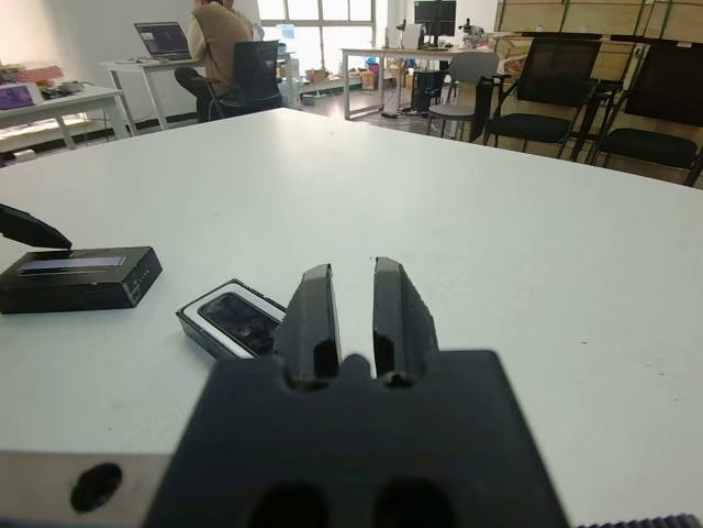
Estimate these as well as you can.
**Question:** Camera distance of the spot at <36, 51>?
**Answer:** About 2.434 meters

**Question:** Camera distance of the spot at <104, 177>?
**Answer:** About 0.488 meters

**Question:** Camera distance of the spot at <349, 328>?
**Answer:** About 0.234 meters

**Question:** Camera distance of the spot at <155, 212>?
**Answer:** About 0.387 meters

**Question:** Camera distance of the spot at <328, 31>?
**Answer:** About 4.042 meters

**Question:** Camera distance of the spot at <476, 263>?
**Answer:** About 0.304 meters

